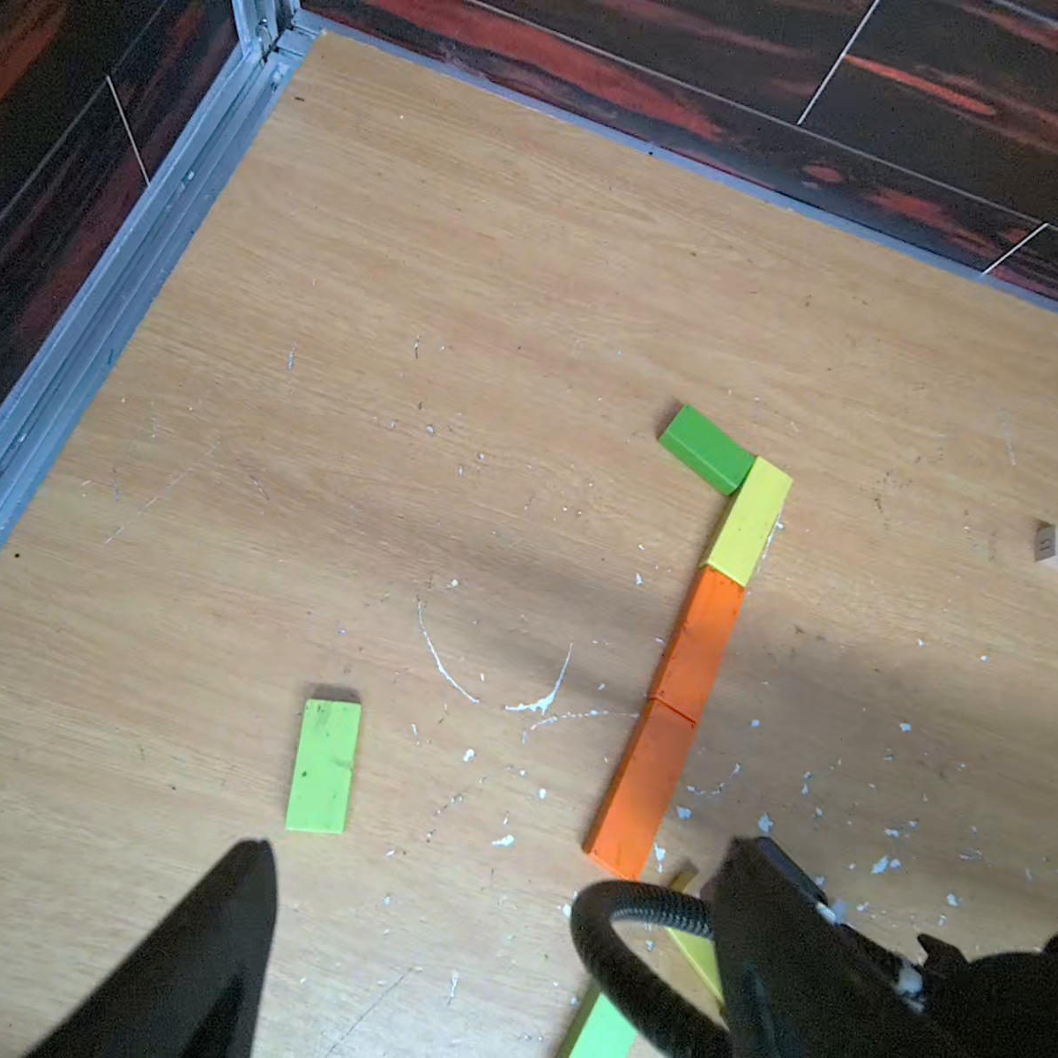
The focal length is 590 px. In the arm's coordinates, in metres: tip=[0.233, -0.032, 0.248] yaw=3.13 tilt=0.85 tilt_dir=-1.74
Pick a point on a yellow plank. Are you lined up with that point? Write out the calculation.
Yellow plank: at (751, 531)
Going straight down, the gripper lands at: (398, 807)
Offset right in the picture ≈ 0.224 m
Offset up in the picture ≈ 0.157 m
Picture right, in the arm's axes = (cos(yaw), sin(yaw)) = (cos(3.13), sin(3.13)) = (-1.000, 0.012)
Picture up, in the arm's axes = (-sin(yaw), cos(yaw)) = (-0.012, -1.000)
Move = offset right · picture right + offset up · picture up = 0.224 · (-1.000, 0.012) + 0.157 · (-0.012, -1.000) = (-0.226, -0.154) m
Goal = tip + move = (0.233, -0.032) + (-0.226, -0.154) = (0.007, -0.186) m
Length of the move = √((-0.226)² + (-0.154)²) = 0.273 m
Lined up (within 0.02 m)? 0.273 ≥ 0.02, so no
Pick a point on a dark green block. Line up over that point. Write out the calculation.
Dark green block: at (705, 449)
Going straight down, the gripper lands at: (398, 807)
Offset right in the picture ≈ 0.198 m
Offset up in the picture ≈ 0.210 m
Picture right, in the arm's axes = (cos(yaw), sin(yaw)) = (cos(3.13), sin(3.13)) = (-1.000, 0.012)
Picture up, in the arm's axes = (-sin(yaw), cos(yaw)) = (-0.012, -1.000)
Move = offset right · picture right + offset up · picture up = 0.198 · (-1.000, 0.012) + 0.210 · (-0.012, -1.000) = (-0.201, -0.208) m
Goal = tip + move = (0.233, -0.032) + (-0.201, -0.208) = (0.032, -0.240) m
Length of the move = √((-0.201)² + (-0.208)²) = 0.289 m
Lined up before moving (within 0.02 m)? 0.289 ≥ 0.02, so no
